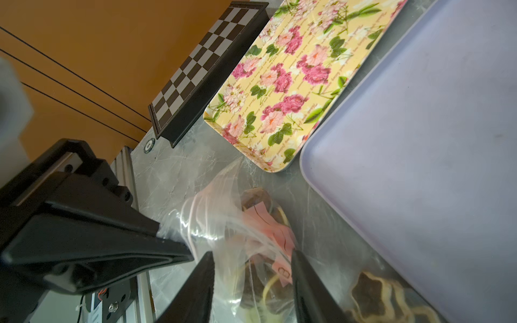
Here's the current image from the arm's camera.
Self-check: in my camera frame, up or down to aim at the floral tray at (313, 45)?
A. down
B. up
B. up
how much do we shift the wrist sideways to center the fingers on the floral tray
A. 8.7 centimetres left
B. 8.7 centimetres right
B. 8.7 centimetres right
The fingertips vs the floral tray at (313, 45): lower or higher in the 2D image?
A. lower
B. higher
A. lower
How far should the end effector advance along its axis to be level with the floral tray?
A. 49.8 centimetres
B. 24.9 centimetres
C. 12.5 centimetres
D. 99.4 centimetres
B. 24.9 centimetres
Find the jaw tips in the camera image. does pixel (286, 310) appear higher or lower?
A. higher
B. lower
B. lower
